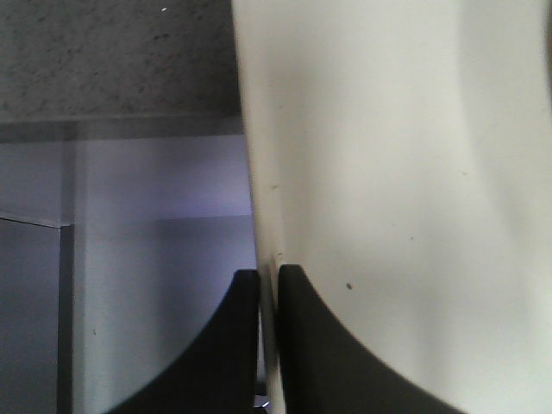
Give the depth of the spot at (236, 372) relative to the camera. -> 69 millimetres.
Estimate how far from the lens the spot at (483, 103) is. -> 163 millimetres.
Say whether the spot at (147, 239) sits closer to the lens than the spot at (464, 140) does. -> No.
the depth at the spot at (474, 157)? -> 159 millimetres.
What's the depth of the spot at (530, 326) in this frame? -> 150 millimetres.
The spot at (541, 167) is how far from the camera? -> 162 millimetres.
